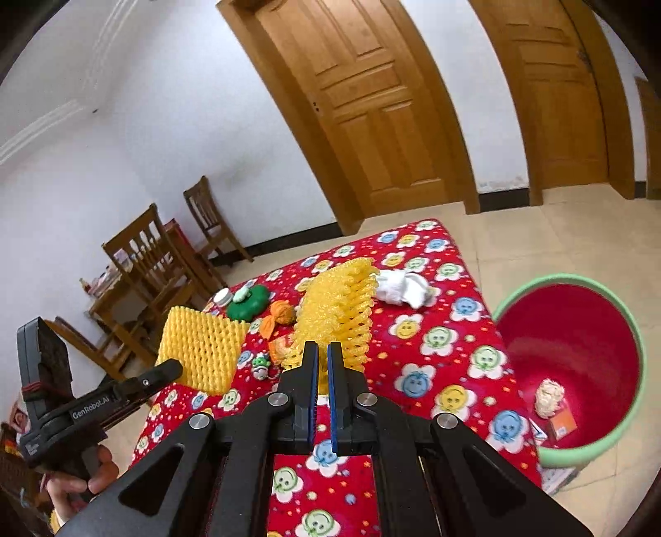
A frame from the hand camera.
farther object (the point at [154, 118] | the point at [184, 324]) = the point at [154, 118]
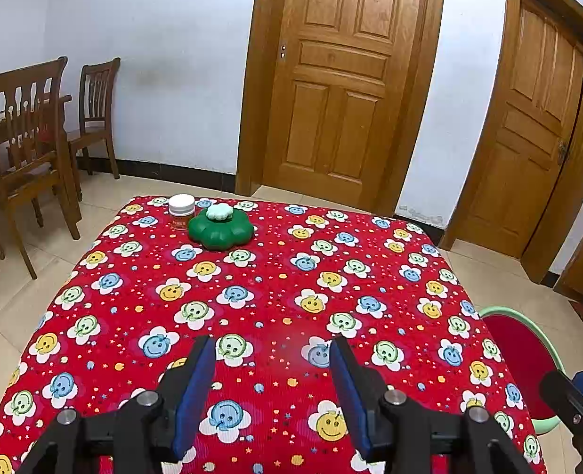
farther object (the point at [62, 271] | the point at [377, 138]) = the point at [377, 138]
